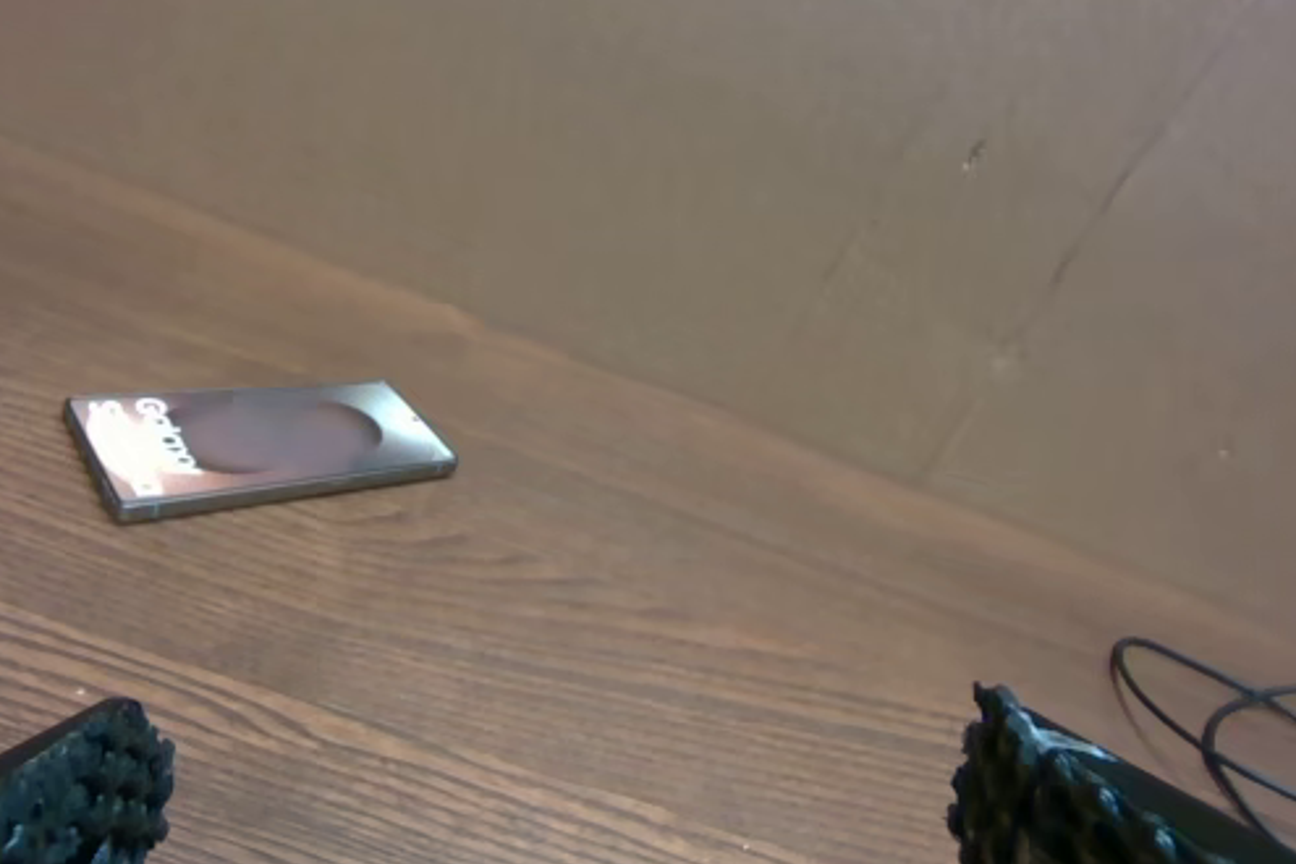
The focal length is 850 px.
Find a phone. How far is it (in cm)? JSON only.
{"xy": [192, 451], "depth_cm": 36.2}
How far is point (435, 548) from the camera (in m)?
0.384
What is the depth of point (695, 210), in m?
0.580
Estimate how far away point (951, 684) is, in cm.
44.8
